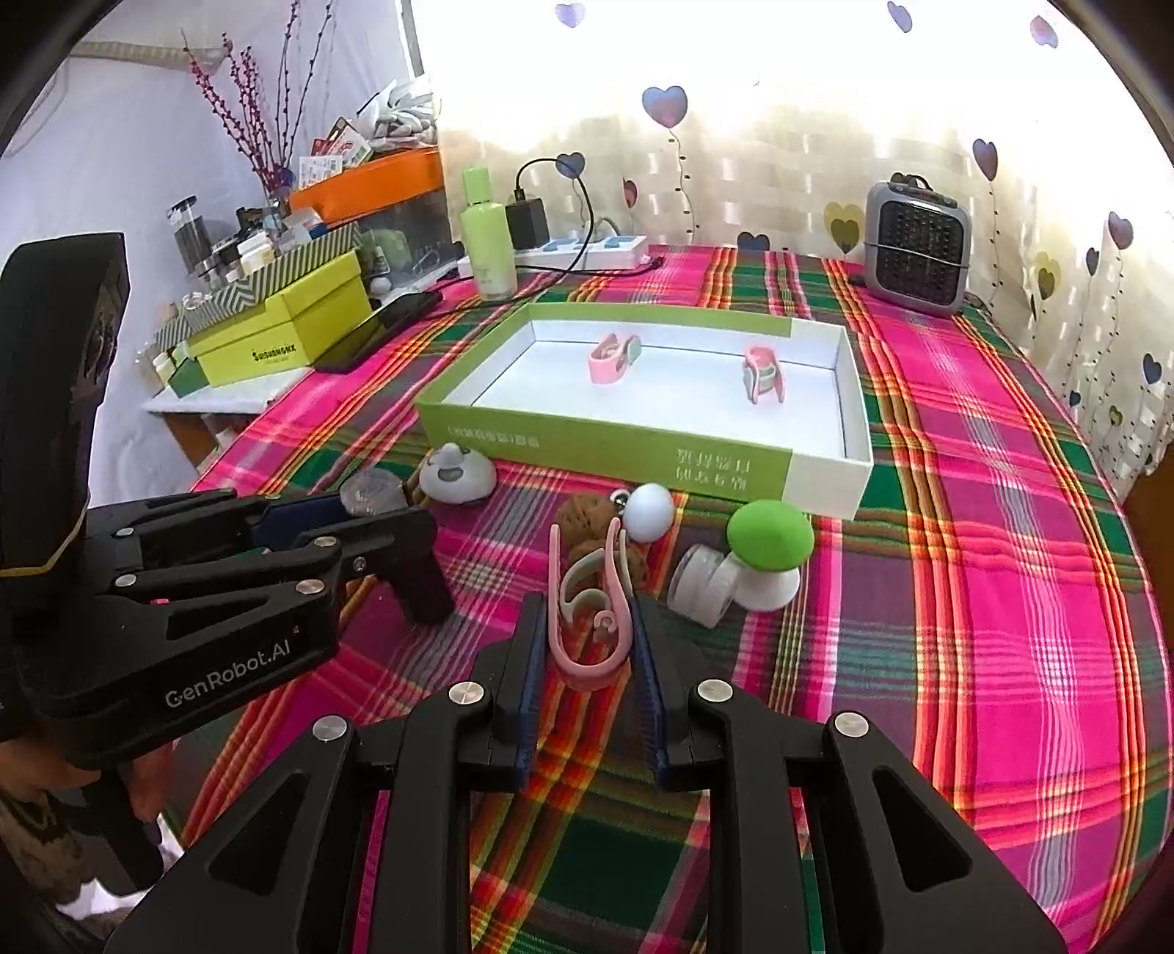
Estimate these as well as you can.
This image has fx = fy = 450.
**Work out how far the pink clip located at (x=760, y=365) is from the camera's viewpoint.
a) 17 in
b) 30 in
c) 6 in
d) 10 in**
d

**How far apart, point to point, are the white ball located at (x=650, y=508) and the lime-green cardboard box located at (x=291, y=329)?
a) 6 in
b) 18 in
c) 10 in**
b

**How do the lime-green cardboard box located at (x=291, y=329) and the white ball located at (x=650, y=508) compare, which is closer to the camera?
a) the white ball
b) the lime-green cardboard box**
a

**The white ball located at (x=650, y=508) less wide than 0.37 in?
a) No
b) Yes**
a

